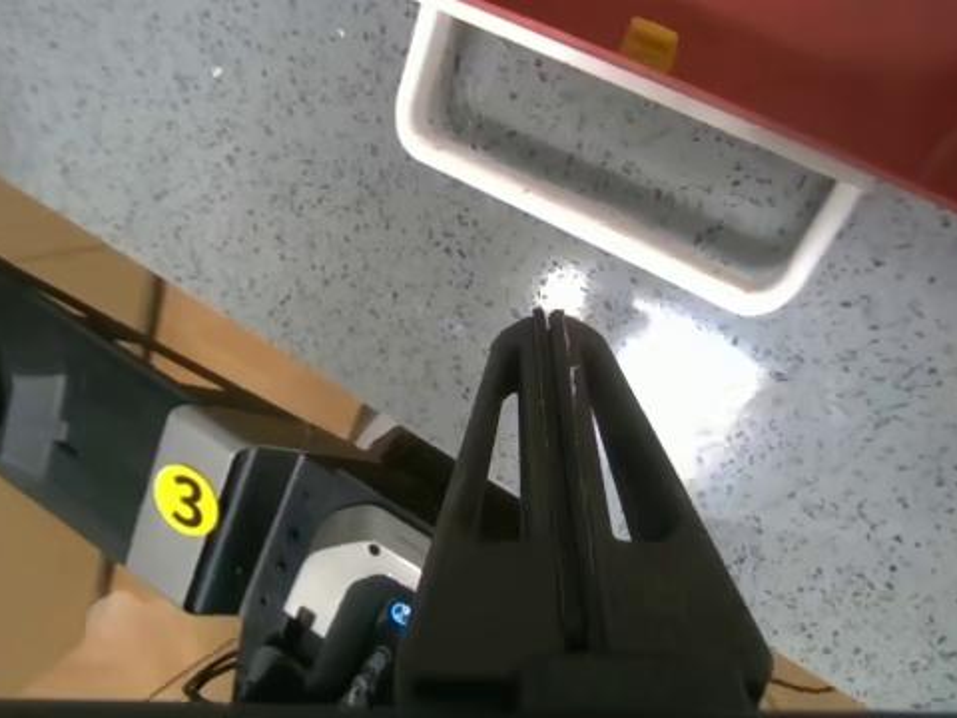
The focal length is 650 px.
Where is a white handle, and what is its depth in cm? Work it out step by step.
Pixel: (587, 218)
Edges: (405, 68), (823, 253)
Span in the image = √((823 - 405)² + (253 - 68)²) = 457 px
Actual span ≈ 14.8 cm
Distance = focal length · actual span / span in the image = 650 · 14.8 / 457 = 21.1 cm
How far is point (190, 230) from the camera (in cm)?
31.9
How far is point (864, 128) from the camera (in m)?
0.207
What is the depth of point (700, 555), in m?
0.072
